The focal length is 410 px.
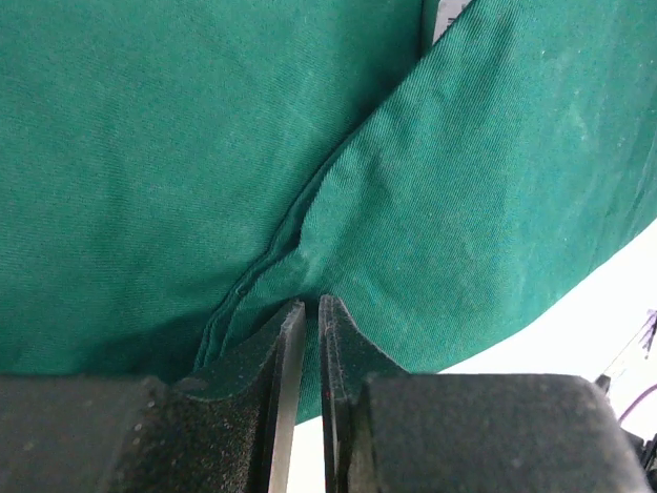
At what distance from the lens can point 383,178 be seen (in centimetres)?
13.1

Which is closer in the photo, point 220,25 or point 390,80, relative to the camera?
point 220,25

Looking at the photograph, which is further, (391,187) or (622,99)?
(622,99)

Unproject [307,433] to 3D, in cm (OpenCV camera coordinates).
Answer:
(-0.9, 8.1, 17.5)

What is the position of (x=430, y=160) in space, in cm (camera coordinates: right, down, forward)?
(3.2, -2.7, 13.0)

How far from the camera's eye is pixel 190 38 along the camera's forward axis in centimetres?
10.7

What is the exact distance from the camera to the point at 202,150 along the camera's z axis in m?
0.115

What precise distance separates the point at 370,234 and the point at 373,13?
0.249ft

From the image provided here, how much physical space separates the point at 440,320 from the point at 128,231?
0.106 metres

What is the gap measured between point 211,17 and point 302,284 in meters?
0.081

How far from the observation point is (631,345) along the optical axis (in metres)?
0.587

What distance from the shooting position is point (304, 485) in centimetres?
18.3

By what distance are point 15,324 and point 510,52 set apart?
152 millimetres

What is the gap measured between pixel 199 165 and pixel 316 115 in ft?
0.142

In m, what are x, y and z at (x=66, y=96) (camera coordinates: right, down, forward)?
(-0.059, -0.034, 0.093)

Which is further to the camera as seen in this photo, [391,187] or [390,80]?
[390,80]

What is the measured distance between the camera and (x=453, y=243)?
14.0 centimetres

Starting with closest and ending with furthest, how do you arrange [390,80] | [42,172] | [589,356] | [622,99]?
[42,172], [390,80], [622,99], [589,356]

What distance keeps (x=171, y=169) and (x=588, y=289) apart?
0.405m

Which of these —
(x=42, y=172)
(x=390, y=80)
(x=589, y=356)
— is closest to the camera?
(x=42, y=172)

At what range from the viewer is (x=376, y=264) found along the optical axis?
0.139m

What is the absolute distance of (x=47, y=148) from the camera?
9.3cm

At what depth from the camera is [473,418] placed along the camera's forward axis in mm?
31
